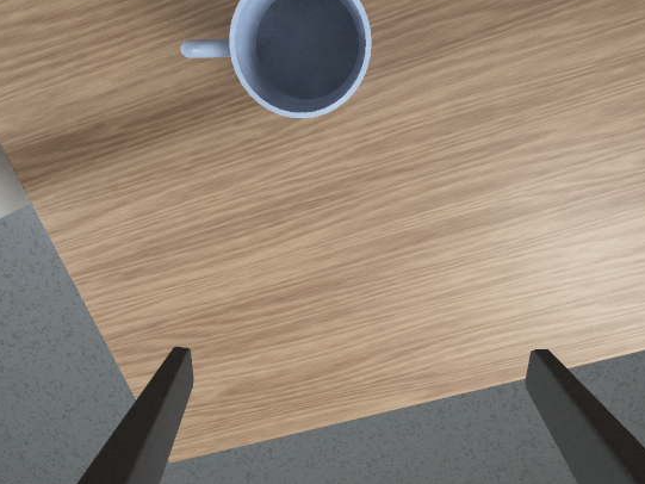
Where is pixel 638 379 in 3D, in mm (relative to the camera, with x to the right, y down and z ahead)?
(823, 360, 1353)

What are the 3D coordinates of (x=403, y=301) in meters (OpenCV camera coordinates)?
(0.068, 0.050, 0.434)

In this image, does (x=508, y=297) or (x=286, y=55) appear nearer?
(x=286, y=55)

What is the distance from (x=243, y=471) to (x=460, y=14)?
4.706 feet

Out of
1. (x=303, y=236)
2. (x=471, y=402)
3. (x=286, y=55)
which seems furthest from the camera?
(x=471, y=402)

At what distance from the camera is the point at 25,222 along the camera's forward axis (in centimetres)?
123.3

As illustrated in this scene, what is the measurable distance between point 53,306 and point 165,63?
3.742 feet

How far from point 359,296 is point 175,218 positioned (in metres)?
0.16

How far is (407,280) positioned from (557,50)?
200mm

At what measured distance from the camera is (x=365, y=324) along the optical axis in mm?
442

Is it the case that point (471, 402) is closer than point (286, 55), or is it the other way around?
point (286, 55)

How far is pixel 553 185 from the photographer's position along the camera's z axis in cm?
39.7

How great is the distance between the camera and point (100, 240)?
0.42 m

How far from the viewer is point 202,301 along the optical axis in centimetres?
43.7

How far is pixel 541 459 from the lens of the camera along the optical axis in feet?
4.76

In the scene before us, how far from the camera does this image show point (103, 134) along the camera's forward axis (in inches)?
15.34

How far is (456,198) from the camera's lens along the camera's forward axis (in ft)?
1.32
